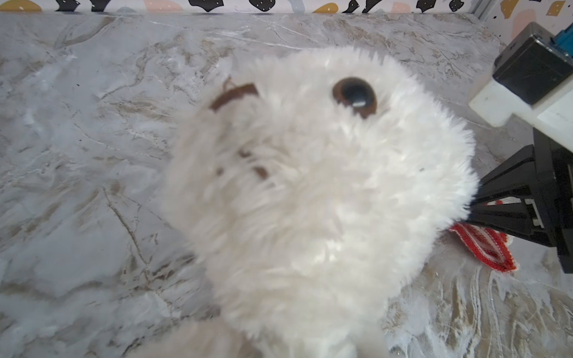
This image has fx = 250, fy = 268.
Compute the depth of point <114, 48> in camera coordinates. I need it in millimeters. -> It's 373 mm away.
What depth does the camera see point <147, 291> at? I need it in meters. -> It's 0.214 m away.
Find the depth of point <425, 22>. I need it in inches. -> 22.0 in.
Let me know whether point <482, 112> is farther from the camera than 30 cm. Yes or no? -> No.
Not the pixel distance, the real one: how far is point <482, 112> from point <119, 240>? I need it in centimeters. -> Straight line: 30.4 cm.
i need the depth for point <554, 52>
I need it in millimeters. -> Approximately 131 mm.
